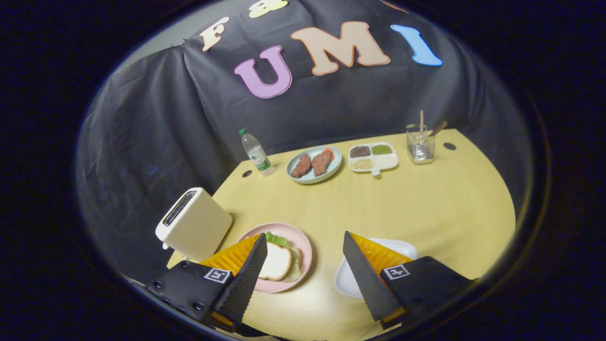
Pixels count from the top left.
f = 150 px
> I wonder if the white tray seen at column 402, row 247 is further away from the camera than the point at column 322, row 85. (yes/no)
No
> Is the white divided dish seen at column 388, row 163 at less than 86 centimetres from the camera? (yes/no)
Yes
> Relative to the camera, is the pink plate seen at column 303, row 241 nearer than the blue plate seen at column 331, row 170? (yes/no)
Yes
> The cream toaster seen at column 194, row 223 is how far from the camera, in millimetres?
Roughly 305 millimetres
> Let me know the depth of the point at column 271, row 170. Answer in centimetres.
Roughly 62.4 centimetres
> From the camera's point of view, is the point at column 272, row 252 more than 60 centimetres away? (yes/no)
No
